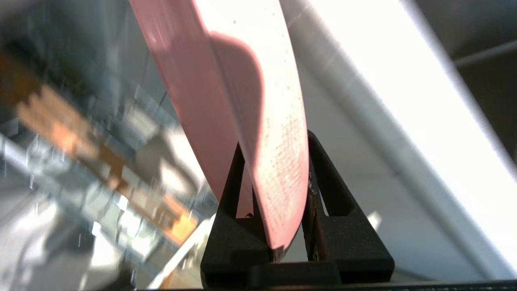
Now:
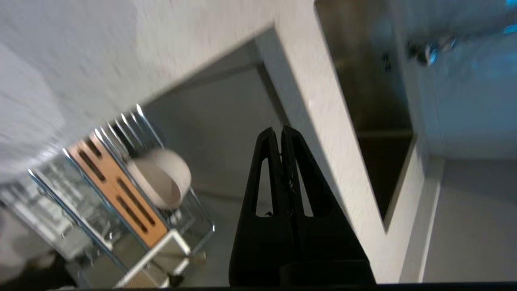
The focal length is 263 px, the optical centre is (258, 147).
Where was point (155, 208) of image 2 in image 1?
[178, 200]
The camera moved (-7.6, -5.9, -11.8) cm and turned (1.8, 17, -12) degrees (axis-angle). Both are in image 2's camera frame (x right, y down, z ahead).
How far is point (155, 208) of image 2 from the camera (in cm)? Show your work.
In image 1: (178, 200)
Lens distortion: small
Corrected for the turn = (178, 200) rotated by (-1.8, -17, 12) degrees = (68, 188)
Parallax in x = 68 - 155 = -87 px
Pixels from centre = 68 - 258 = -190 px
Depth = (focal length · move right - pixels from centre · move ahead) / parallax = (263 · (-7.6) - (-190) · (-11.8)) / (-87) = (-1998.8 - 2242) / (-87) = -4240.8 / (-87) = 48.7 cm
